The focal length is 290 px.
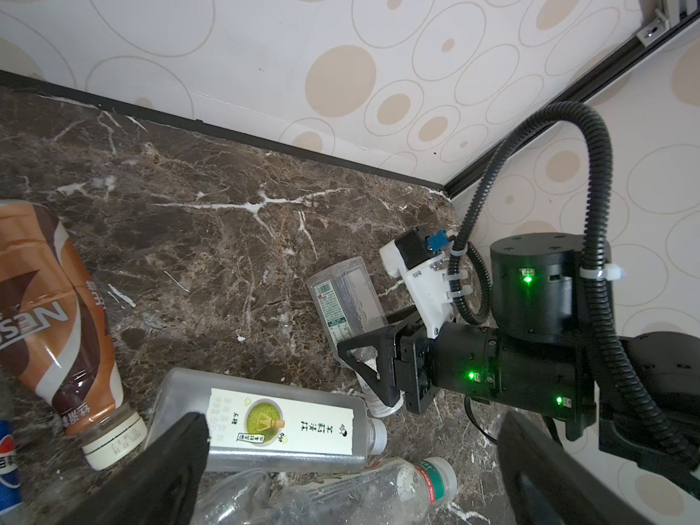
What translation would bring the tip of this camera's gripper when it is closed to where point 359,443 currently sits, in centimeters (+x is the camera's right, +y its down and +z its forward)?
(0.9, 9.7, 16.1)

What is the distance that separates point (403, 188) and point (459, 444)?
0.420 m

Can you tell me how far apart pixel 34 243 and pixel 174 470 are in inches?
7.43

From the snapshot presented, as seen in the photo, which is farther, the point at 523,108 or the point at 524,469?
the point at 523,108

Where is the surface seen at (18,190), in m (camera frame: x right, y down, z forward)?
(-0.264, -0.054, 0.234)

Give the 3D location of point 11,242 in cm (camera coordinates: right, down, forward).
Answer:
(-19.9, -1.1, 17.3)

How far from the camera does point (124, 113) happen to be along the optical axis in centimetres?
31.8

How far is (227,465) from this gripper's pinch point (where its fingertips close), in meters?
0.158

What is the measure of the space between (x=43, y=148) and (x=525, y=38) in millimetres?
599

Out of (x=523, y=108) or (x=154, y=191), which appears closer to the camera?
(x=154, y=191)

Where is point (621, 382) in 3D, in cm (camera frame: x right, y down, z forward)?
(15.4, 6.3, 16.5)

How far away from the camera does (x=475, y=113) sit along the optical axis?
550mm

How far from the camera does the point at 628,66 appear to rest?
501 millimetres

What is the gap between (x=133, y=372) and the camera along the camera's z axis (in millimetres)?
231

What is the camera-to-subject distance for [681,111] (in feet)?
1.525

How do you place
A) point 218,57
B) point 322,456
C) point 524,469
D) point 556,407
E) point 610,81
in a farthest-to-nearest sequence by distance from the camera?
point 610,81
point 218,57
point 322,456
point 556,407
point 524,469

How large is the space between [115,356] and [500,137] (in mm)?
734

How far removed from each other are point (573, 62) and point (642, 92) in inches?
4.92

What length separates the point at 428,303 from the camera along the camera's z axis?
0.255 m

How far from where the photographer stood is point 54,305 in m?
0.177

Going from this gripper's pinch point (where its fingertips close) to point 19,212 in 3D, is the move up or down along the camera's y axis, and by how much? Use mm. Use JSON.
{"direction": "up", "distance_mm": 79}

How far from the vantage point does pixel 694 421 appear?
0.153m

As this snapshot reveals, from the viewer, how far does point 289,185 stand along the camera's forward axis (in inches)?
16.13

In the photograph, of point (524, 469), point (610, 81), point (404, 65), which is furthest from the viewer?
point (610, 81)

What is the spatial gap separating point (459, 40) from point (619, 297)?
1.637 ft

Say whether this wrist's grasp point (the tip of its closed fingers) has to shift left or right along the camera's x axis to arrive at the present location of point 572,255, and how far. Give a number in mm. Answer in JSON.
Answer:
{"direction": "right", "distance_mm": 139}
